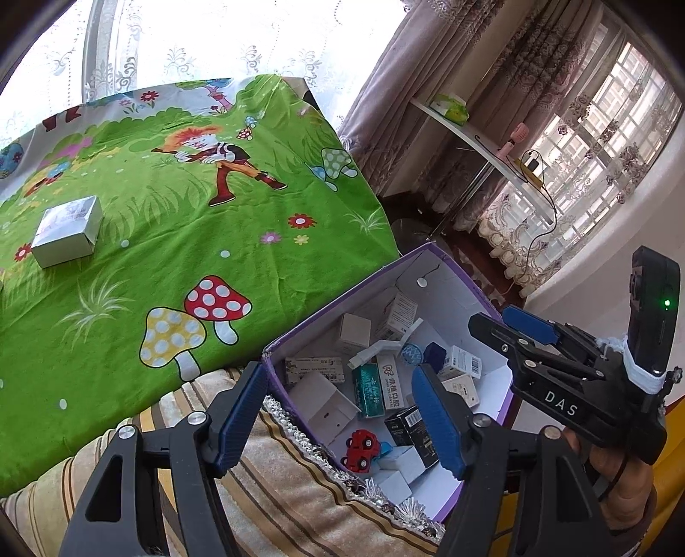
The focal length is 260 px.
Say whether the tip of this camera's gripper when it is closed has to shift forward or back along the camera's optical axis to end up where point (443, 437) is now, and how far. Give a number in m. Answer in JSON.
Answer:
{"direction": "back", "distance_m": 0.061}

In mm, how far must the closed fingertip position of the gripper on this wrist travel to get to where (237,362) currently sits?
120

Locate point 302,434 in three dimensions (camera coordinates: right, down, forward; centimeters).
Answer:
(-2.6, 9.9, 17.1)

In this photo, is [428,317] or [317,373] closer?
[317,373]

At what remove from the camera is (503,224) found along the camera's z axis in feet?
4.50

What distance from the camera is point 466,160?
4.101 ft

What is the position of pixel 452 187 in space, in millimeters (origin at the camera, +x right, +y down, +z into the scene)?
(698, -659, 1402)

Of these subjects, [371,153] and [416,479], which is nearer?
[416,479]

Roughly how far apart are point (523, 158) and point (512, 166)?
1.009 ft

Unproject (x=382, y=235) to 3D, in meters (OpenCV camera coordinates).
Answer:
(0.061, -0.085, 0.355)

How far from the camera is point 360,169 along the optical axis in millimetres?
1022

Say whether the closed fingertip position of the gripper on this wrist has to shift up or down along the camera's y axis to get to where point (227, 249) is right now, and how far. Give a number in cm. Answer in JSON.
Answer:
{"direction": "up", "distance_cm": 8.5}

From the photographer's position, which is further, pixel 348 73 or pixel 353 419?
pixel 348 73

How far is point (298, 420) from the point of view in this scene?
19.1 cm

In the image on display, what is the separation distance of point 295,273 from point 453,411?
0.22m

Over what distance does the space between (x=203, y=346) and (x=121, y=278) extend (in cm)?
11.7

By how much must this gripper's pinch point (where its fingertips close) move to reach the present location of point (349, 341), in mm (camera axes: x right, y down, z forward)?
(15, 22, 195)

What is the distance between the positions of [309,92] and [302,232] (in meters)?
0.27

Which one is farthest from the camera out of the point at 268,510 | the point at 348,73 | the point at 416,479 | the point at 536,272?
the point at 536,272

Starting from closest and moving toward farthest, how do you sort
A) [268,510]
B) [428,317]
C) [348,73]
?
[268,510]
[428,317]
[348,73]

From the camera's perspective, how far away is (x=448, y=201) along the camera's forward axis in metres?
1.46

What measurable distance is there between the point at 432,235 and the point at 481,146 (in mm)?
650

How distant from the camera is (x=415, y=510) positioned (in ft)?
0.50

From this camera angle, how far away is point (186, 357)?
7.40 inches

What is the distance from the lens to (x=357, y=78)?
715mm

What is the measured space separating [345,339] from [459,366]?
0.630 feet

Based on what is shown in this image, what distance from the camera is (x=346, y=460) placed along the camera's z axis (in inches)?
10.83
